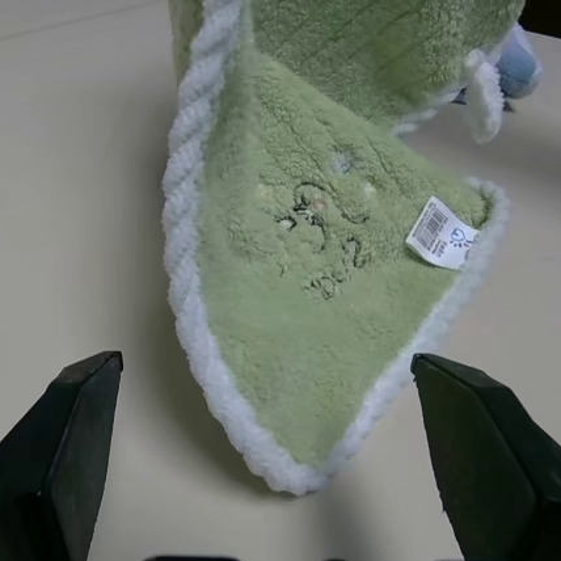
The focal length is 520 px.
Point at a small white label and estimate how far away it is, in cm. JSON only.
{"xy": [442, 239], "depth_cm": 23.9}
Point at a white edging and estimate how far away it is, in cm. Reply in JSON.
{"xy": [220, 36], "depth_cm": 14.7}
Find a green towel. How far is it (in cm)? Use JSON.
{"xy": [273, 337], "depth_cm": 18.9}
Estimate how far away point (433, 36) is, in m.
0.22
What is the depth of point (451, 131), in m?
0.38
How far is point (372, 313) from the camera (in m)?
0.21
